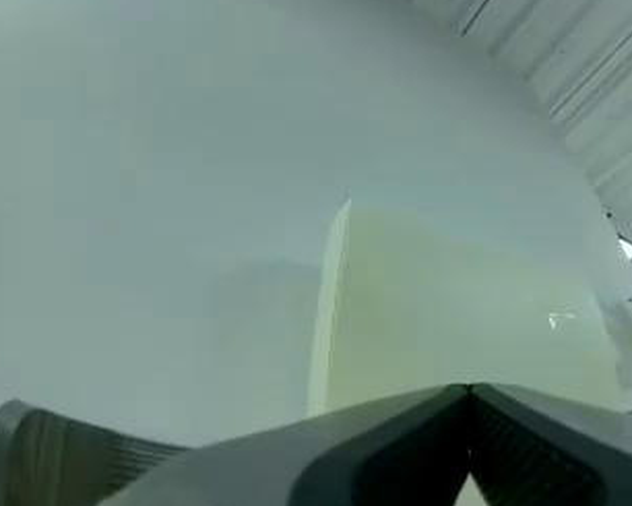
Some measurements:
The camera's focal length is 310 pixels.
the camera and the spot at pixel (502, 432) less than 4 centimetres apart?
no
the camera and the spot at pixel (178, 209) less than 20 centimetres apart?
no
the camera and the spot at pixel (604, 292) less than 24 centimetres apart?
no
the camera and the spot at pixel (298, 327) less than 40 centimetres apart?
yes
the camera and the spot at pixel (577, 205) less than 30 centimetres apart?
no
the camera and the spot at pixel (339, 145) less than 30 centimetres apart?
no
